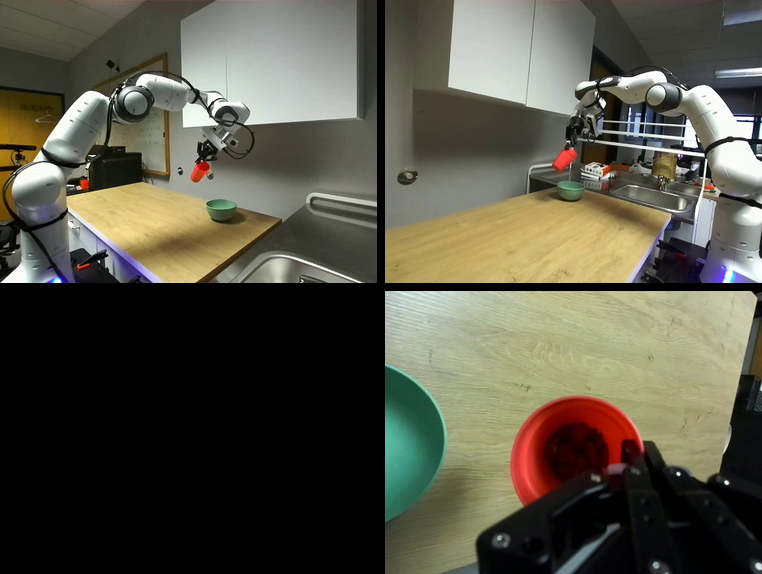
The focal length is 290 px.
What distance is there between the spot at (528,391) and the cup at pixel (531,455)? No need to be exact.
around 25 centimetres

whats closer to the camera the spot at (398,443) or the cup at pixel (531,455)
the cup at pixel (531,455)

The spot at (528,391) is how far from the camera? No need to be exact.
around 42 centimetres

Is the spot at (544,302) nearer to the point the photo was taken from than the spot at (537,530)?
no

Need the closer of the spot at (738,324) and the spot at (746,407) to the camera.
the spot at (738,324)

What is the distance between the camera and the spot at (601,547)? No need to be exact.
around 9 centimetres

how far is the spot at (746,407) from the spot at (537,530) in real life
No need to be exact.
around 149 centimetres

